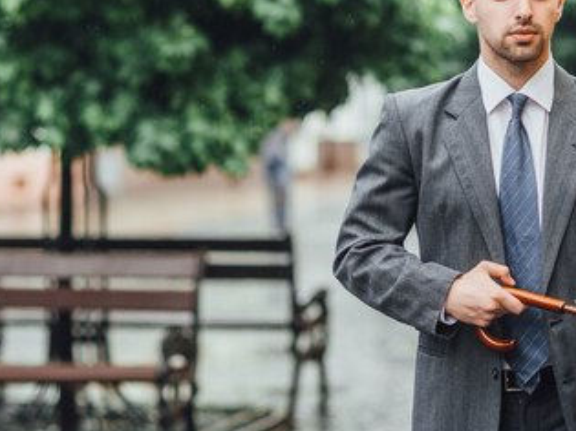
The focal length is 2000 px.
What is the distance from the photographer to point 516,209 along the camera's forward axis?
386 centimetres

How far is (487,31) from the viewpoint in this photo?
3.84 metres

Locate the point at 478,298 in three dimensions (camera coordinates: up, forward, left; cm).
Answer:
(-15, 363, -35)

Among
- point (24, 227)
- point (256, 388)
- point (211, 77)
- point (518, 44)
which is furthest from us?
point (24, 227)

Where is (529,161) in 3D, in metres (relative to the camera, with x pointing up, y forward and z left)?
(0.11, 3.88, -0.47)

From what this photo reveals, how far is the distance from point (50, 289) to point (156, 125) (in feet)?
3.08

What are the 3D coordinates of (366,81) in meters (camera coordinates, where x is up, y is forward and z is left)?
(0.69, 10.23, -0.40)

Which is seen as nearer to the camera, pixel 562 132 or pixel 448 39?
pixel 562 132

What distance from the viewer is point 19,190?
3142 cm

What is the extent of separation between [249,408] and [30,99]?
98.0 inches

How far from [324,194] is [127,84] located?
92.8 ft

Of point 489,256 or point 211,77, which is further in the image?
point 211,77

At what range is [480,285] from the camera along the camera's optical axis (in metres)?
3.63

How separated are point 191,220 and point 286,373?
16.5 metres

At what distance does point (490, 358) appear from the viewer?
151 inches

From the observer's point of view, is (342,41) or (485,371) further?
(342,41)

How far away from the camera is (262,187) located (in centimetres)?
4062

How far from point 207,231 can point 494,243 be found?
2304 centimetres

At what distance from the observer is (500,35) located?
381 cm

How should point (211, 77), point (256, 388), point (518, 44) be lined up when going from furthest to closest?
point (256, 388)
point (211, 77)
point (518, 44)

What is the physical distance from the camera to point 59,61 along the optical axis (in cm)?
914

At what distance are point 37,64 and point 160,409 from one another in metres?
1.70

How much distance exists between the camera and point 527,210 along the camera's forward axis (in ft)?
12.6
